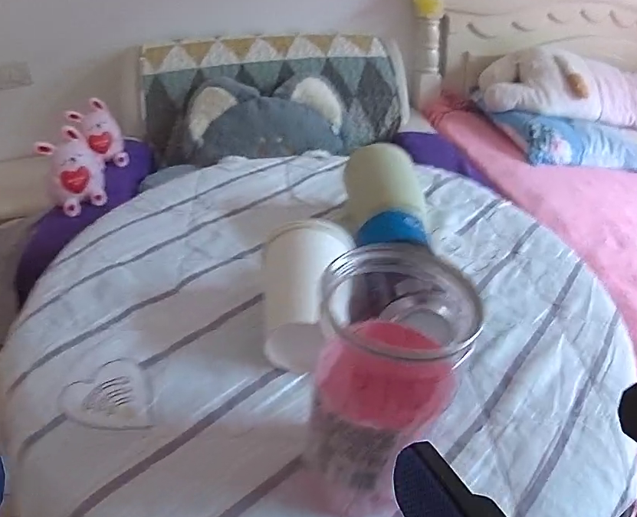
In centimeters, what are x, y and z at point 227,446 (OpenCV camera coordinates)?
(-5.1, 11.1, 26.0)

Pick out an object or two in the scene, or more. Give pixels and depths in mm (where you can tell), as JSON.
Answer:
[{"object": "white cup", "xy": [303, 292], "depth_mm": 308}, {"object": "clear cup", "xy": [390, 374]}]

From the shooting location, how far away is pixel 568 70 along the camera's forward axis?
1.136m

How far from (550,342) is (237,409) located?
25.2 centimetres

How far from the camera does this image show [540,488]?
0.242 metres

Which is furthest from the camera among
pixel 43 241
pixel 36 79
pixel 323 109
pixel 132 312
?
pixel 36 79

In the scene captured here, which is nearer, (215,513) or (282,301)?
(215,513)

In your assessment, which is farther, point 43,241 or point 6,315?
point 6,315

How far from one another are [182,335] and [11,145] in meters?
1.376

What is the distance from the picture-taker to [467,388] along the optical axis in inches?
12.18

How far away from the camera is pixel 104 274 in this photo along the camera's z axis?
39.4 cm

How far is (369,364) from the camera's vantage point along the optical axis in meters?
0.174

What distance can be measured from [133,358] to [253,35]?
1.121 metres

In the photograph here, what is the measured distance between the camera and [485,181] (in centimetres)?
93.8

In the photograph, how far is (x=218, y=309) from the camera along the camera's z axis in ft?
1.195

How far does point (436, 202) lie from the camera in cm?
53.4

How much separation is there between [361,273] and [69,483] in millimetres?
207

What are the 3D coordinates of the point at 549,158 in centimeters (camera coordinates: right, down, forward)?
(58.9, -25.4, 106.9)
